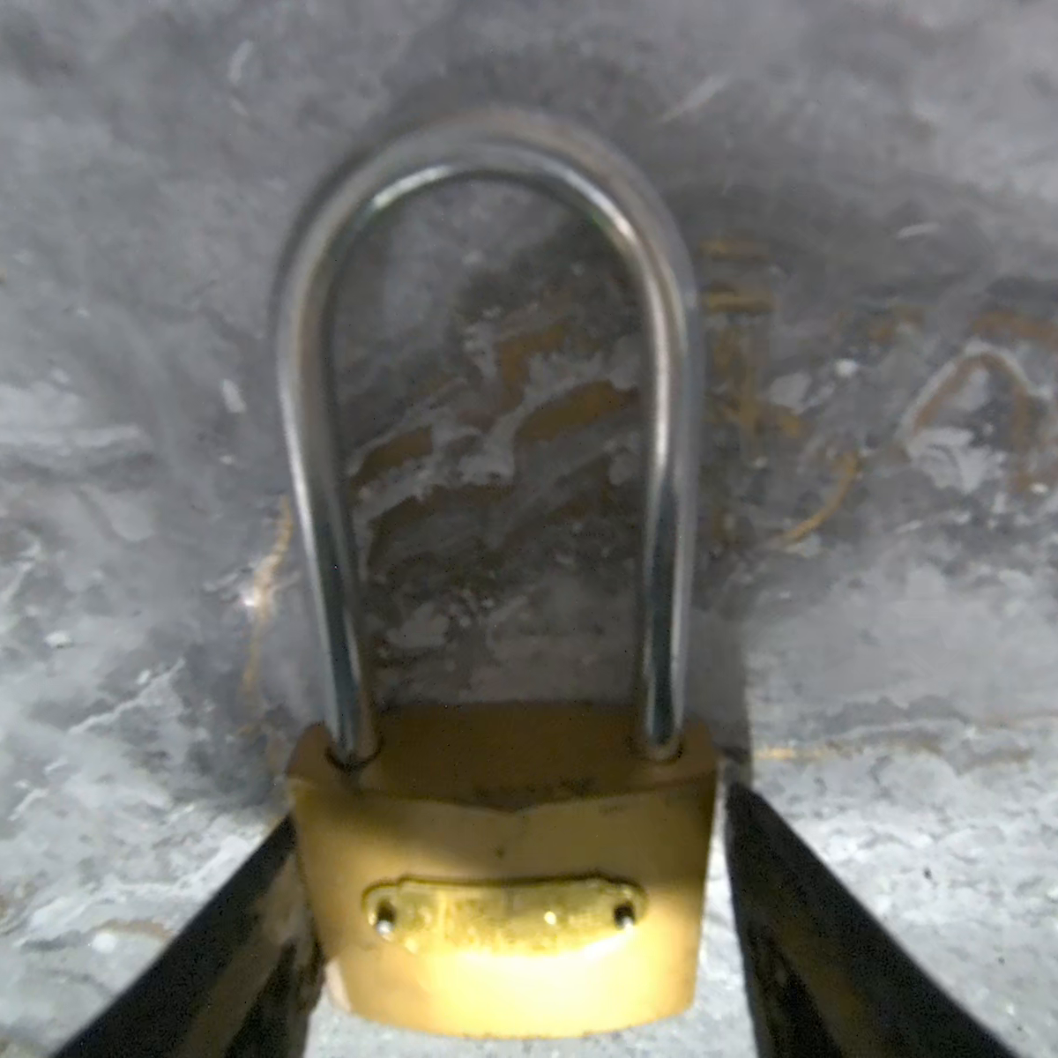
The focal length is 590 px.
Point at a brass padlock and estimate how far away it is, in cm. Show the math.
Pixel: (504, 831)
Opposite edges: (310, 579), (692, 568)
Size in pixels = sqrt((692 - 310)^2 + (579 - 568)^2) = 382 px
True size: about 4.8 cm
Depth = focal length * true size / size in pixels = 590 * 4.8 / 382 = 7.4 cm
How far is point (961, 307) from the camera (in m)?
0.068
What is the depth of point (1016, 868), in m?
0.099
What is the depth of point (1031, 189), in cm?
6.3
